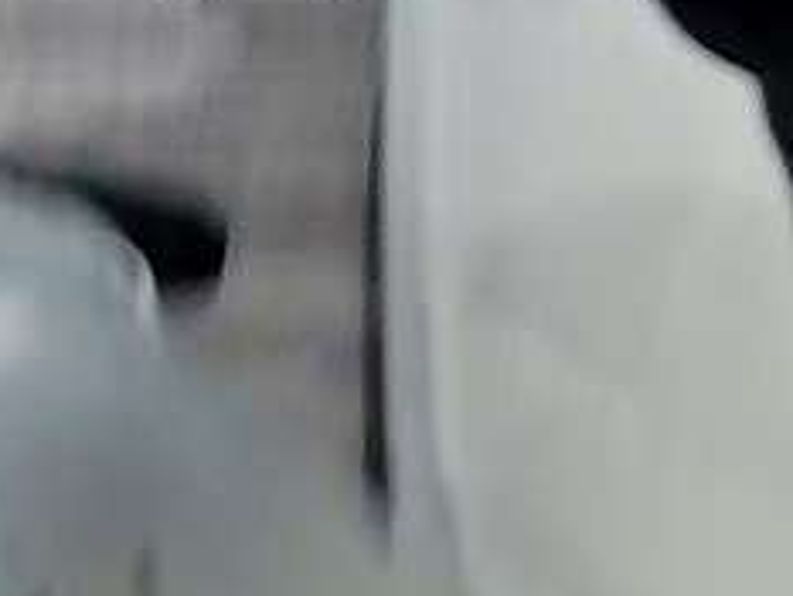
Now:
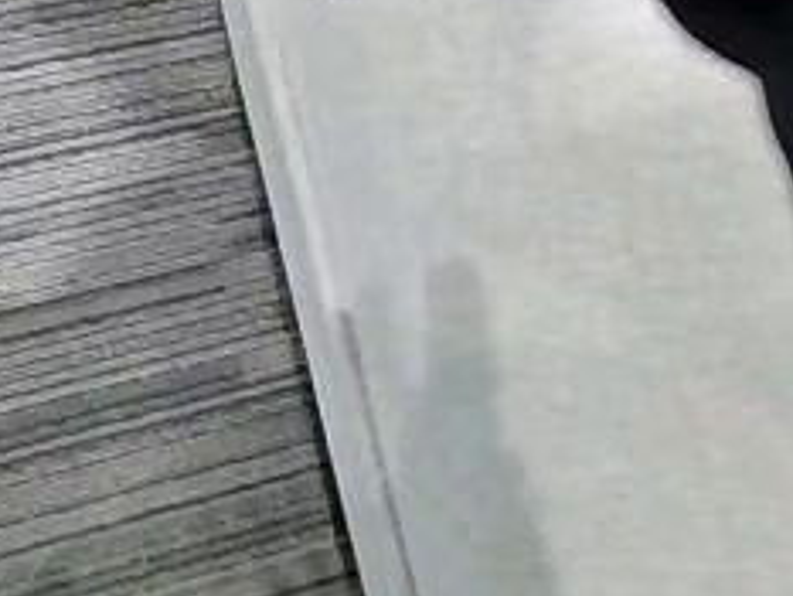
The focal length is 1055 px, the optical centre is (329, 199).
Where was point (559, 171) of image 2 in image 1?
out of view
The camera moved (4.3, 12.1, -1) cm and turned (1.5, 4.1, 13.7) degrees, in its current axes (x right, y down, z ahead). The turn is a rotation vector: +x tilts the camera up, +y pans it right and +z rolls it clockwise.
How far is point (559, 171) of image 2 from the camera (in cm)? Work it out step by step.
In image 1: out of view, so can't triangulate
Estimated depth ≈ 22.0 cm
